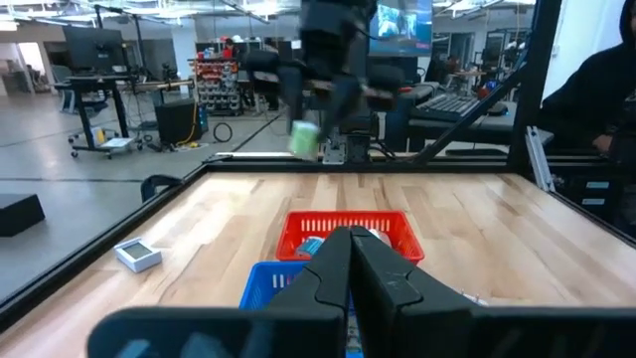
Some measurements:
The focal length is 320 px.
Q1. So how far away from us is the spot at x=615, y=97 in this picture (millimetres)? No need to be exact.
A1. 1167 mm

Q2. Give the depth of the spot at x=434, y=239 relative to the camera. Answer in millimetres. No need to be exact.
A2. 467 mm

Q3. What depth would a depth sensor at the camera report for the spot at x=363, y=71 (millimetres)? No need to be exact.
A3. 378 mm

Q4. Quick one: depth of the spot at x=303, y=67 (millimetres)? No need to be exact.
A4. 377 mm

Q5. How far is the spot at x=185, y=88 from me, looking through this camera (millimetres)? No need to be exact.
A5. 4835 mm

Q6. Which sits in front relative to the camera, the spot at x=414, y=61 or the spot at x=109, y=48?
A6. The spot at x=414, y=61

